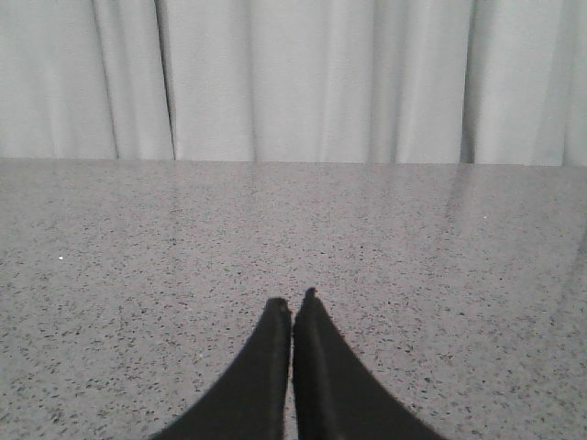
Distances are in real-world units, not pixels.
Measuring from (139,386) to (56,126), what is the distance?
0.443 metres

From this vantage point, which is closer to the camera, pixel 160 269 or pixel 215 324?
pixel 215 324

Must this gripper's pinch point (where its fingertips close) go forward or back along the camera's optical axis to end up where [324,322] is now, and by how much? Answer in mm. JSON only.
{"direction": "back", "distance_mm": 18}

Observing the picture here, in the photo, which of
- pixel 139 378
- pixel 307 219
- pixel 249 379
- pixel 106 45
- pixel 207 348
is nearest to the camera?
pixel 249 379

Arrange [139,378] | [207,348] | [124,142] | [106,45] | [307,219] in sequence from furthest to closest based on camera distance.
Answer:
[124,142]
[106,45]
[307,219]
[207,348]
[139,378]

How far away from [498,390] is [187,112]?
0.461 m

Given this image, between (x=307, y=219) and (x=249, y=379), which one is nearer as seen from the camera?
(x=249, y=379)

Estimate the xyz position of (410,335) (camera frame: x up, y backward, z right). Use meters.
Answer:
(-0.080, -0.271, 0.069)

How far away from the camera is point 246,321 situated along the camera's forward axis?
0.911 feet

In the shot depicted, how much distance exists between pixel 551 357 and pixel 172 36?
48.7 centimetres

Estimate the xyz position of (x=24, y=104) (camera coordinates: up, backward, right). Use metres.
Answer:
(0.117, -0.552, -0.327)

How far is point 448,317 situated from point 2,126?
55.7 centimetres

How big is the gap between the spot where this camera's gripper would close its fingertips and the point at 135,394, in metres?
0.141

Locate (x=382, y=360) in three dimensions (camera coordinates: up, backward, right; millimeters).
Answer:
(-87, -249, 49)

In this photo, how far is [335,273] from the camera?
33.6cm

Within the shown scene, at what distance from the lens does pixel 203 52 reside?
544mm

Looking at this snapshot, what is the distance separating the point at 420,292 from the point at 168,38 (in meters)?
0.411

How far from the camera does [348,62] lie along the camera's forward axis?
0.565m

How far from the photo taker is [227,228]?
40.4 centimetres

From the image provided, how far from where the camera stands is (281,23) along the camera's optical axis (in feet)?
1.882

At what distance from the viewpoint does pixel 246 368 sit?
0.080m

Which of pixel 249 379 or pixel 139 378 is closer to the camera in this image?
pixel 249 379

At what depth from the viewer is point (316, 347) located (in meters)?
0.087

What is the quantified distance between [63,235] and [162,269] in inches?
4.27

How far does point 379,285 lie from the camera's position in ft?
1.060

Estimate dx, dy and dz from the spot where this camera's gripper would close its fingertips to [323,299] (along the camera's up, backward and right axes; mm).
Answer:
(-32, -188, 20)

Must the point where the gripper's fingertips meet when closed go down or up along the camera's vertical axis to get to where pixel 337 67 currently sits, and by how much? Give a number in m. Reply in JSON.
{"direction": "up", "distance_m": 0.200}
